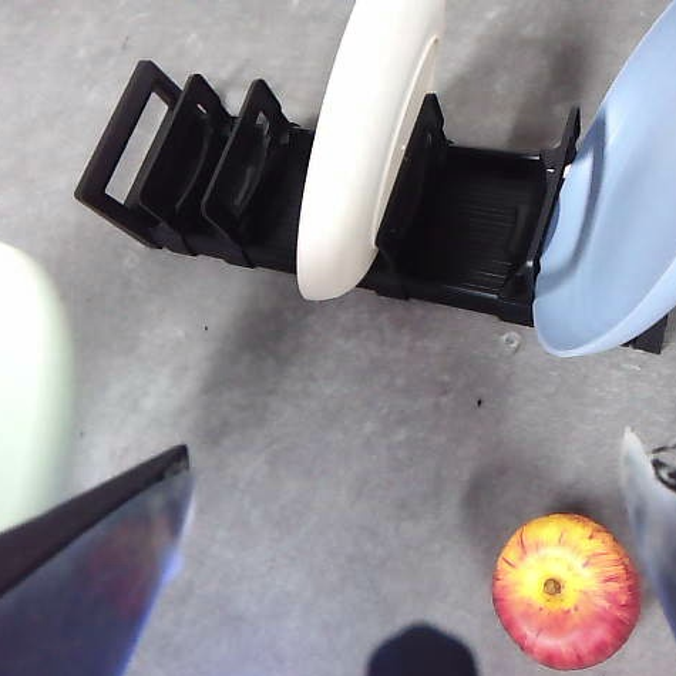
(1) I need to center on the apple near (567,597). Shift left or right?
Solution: right
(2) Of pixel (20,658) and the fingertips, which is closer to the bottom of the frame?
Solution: pixel (20,658)
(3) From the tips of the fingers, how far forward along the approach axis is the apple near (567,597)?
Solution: about 0.119m
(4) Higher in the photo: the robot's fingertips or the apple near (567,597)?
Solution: the robot's fingertips
